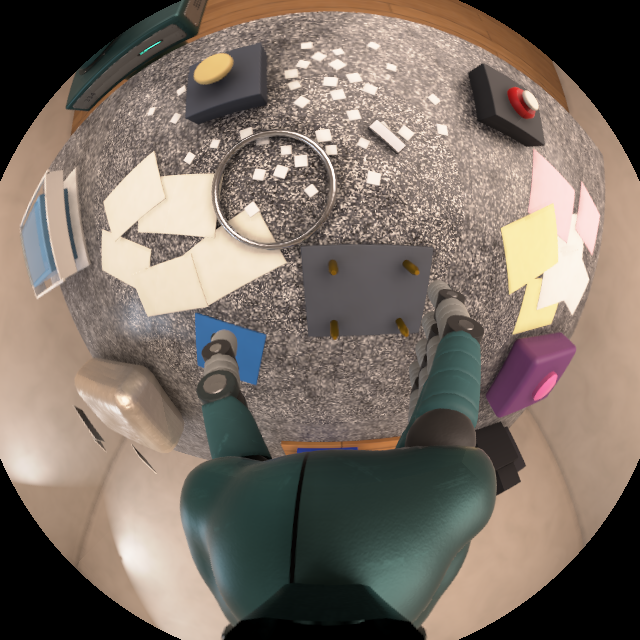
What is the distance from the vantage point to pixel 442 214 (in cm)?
22.5

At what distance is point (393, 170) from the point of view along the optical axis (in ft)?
0.663

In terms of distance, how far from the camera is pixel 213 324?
1.041ft

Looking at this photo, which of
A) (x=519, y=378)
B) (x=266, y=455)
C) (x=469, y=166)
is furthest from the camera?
(x=519, y=378)

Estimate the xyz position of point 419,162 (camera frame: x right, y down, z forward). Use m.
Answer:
(0.126, -0.199, 0.192)

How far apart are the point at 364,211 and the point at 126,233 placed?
39.2 cm

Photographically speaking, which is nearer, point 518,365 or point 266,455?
point 266,455

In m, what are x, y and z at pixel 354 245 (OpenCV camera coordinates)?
(0.043, -0.094, 0.250)

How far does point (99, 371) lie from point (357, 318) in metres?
0.643

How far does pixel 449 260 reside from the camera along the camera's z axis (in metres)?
0.258

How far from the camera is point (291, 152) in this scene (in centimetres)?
19.3

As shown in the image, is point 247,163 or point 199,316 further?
point 199,316

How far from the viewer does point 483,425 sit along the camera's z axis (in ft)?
1.734

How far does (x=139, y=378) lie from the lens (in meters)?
0.339

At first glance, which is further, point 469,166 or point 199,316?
point 199,316

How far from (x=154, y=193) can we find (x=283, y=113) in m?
0.214

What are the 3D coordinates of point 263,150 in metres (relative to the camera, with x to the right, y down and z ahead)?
(-0.069, -0.207, 0.192)

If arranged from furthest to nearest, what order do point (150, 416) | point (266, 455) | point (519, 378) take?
point (150, 416) → point (519, 378) → point (266, 455)

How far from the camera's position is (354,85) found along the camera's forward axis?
0.457 ft

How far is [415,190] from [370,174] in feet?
0.204

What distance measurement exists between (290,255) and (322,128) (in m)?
0.174

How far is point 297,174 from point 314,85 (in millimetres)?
135

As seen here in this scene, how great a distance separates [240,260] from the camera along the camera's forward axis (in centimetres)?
26.6
